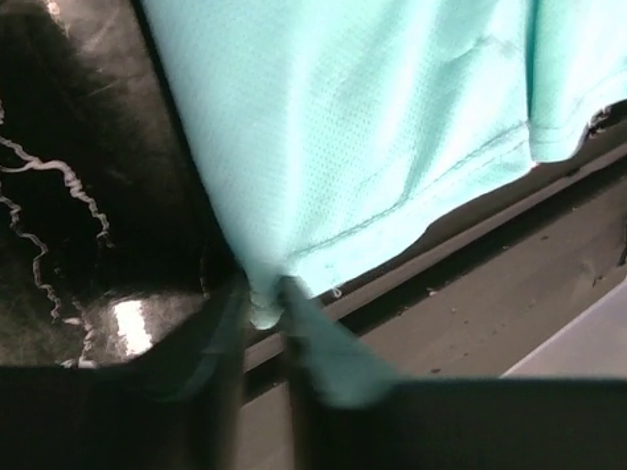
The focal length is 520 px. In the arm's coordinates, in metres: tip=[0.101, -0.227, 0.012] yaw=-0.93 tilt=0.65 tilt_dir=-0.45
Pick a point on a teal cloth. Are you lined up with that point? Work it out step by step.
Teal cloth: pixel (352, 43)
Spot straight below the gripper: (261, 286)
Gap right in the picture ≈ 0.028 m
Gap up in the picture ≈ 0.065 m
Picture right, in the arm's axes = (cos(yaw), sin(yaw)) = (cos(-0.93), sin(-0.93)) = (0.598, -0.802)
Picture up, in the arm's axes = (-sin(yaw), cos(yaw)) = (0.802, 0.598)
Move = gap right * picture right + gap up * picture up = 0.028 * (0.598, -0.802) + 0.065 * (0.802, 0.598) = (0.069, 0.016) m
Goal = tip + move = (0.101, -0.227) + (0.069, 0.016) = (0.170, -0.211) m
Distance to move = sqrt(0.069^2 + 0.016^2) = 0.071 m
Lined up (within 0.02 m)? 0.071 >= 0.02, so no
